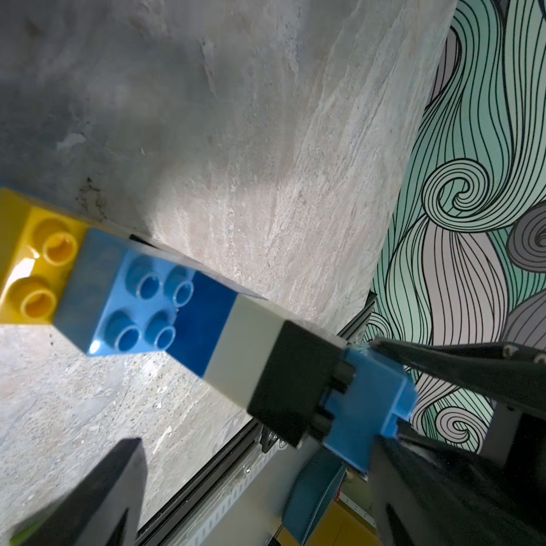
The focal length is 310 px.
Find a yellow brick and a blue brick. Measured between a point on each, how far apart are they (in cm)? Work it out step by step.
Yellow brick: pixel (32, 237), depth ≈ 8.3 cm
Blue brick: pixel (378, 401), depth ≈ 9.6 cm
Offset in the image plane ≈ 10.9 cm
Depth offset = 9.6 - 8.3 = 1.3 cm
Total distance = √(offset in the image plane² + depth offset²) = √(10.9² + 1.3²) = 11.0 cm
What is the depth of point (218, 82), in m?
0.17
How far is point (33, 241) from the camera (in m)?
0.08
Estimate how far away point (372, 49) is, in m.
0.28
